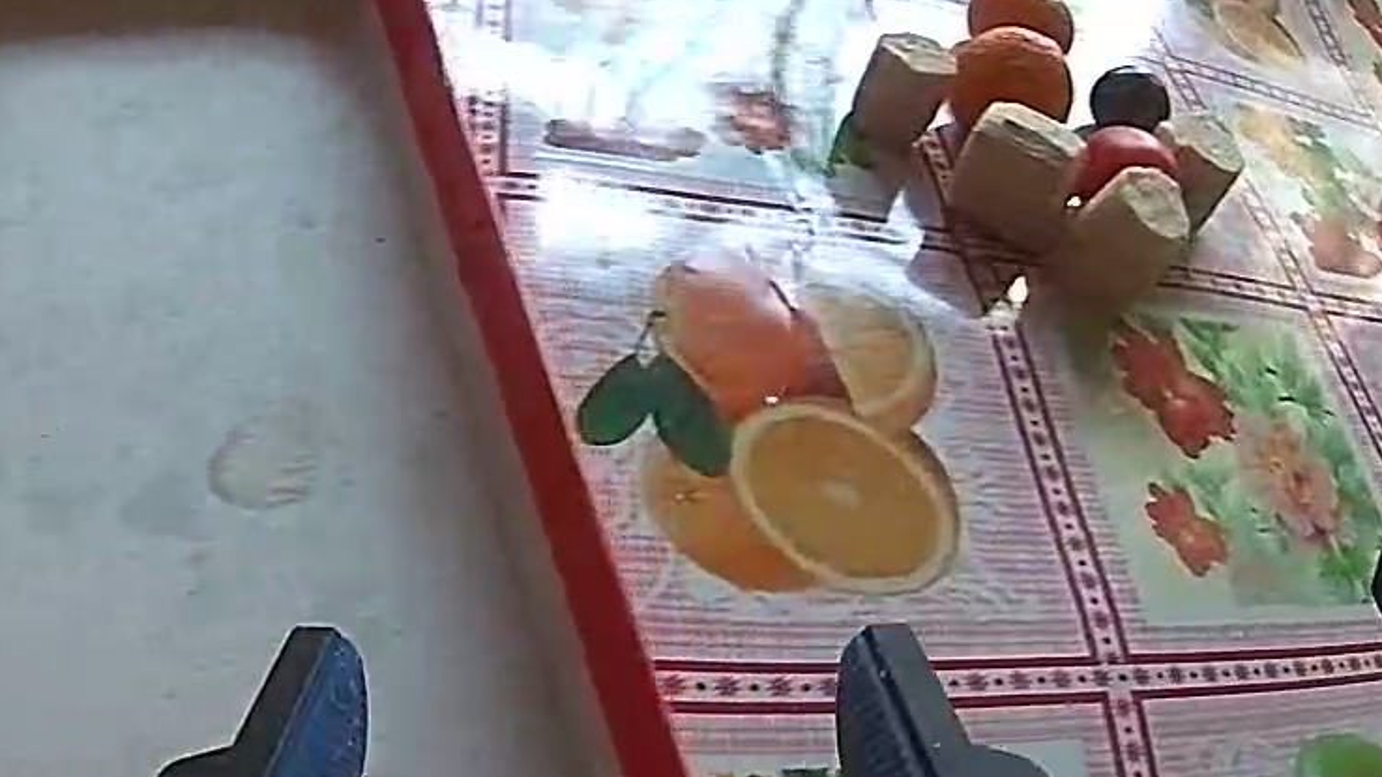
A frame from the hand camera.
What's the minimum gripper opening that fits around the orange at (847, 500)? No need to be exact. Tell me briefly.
Around 0.05 m, I'd say.
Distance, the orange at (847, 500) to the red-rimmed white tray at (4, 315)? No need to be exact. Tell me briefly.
Just about 0.17 m.
